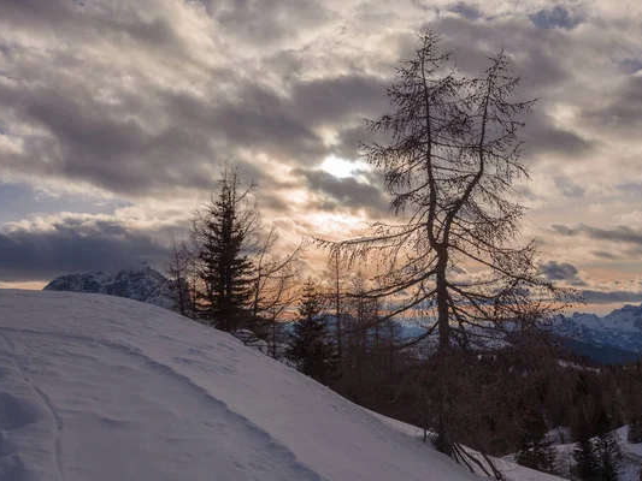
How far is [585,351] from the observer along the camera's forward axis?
879 centimetres

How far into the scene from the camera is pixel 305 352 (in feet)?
96.9

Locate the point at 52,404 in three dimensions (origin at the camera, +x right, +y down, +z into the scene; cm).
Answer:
(-274, 168, 499)

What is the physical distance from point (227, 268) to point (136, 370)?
1787 cm

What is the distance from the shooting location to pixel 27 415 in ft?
15.4

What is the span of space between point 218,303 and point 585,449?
40.4 meters

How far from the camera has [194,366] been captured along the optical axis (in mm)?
7617

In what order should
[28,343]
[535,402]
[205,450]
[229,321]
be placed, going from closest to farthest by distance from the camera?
[205,450]
[28,343]
[535,402]
[229,321]

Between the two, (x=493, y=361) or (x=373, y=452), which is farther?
(x=493, y=361)

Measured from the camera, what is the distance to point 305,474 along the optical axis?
193 inches

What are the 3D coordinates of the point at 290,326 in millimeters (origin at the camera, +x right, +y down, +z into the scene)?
(-2228, 6396, 36064)

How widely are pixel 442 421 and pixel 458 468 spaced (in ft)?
2.75

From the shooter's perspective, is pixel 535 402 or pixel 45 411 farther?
pixel 535 402

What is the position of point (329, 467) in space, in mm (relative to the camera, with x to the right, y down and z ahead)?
(94, 2515, 5378)

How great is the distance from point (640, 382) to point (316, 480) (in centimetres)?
2170

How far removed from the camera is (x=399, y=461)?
7.32 m

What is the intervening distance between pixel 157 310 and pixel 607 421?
58.7m

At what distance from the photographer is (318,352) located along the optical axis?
28.4 m

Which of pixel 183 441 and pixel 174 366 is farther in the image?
pixel 174 366

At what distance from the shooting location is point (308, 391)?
9.43 m

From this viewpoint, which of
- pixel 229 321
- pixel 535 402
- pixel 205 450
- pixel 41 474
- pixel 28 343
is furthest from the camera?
pixel 229 321

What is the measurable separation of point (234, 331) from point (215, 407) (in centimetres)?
1620

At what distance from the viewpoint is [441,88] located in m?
10.5
